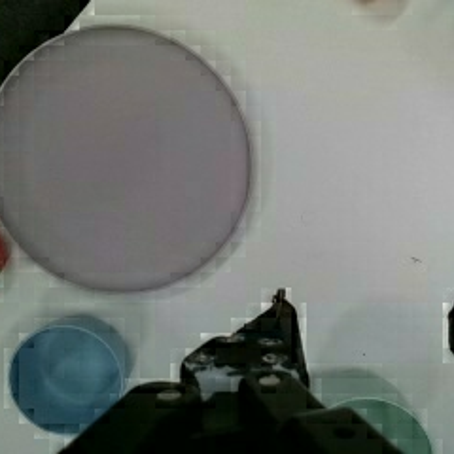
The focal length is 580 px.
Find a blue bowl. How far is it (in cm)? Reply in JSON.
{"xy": [63, 373], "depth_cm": 49.7}
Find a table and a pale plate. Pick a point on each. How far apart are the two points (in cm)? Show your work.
Table: at (383, 152), depth ≈ 51.0 cm
Pale plate: at (118, 156), depth ≈ 49.5 cm
Offset across the image ≈ 22.8 cm
Depth offset = 51.0 - 49.5 = 1.5 cm
Distance = √(offset across the image² + depth offset²) = √(22.8² + 1.5²) = 22.8 cm
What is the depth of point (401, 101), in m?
0.512
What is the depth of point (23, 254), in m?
0.502
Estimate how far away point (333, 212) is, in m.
0.507
